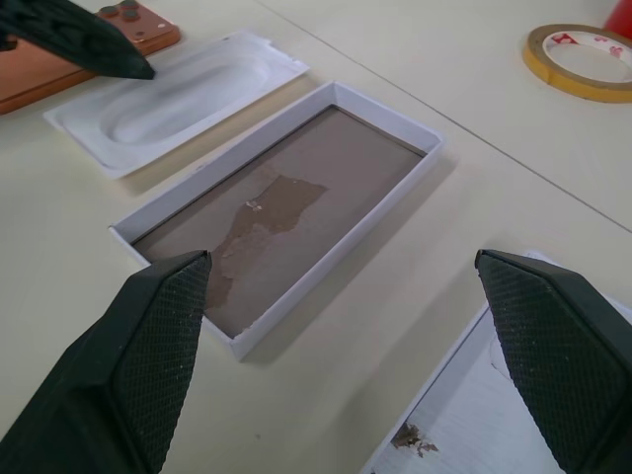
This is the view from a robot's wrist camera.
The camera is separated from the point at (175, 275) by 3.1in.
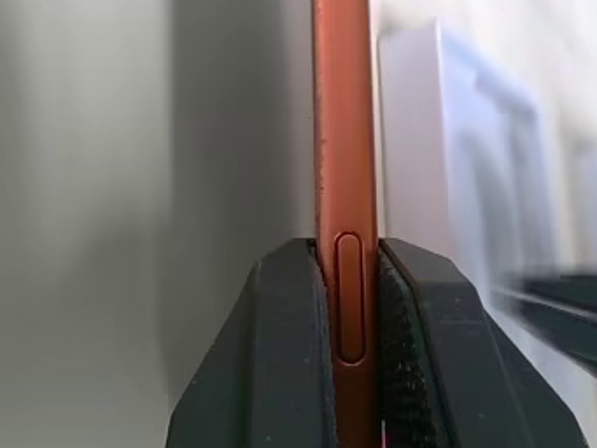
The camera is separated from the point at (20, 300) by 4.1in.
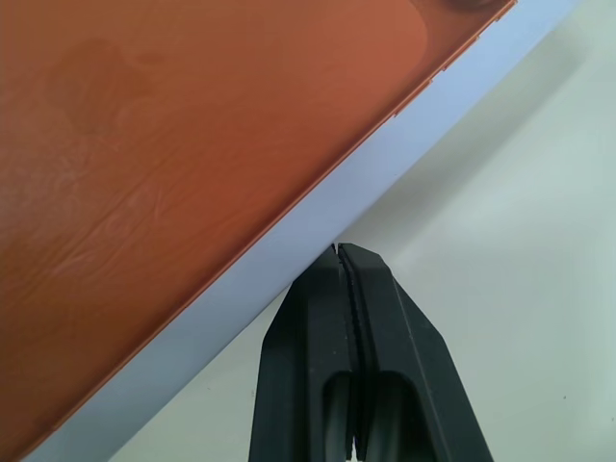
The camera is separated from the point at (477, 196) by 5.0in.
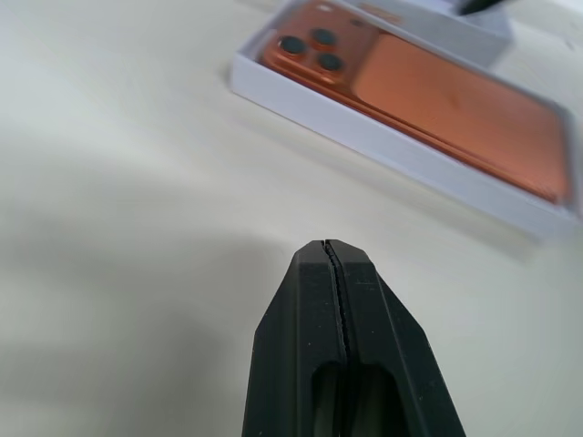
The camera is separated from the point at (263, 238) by 5.4in.
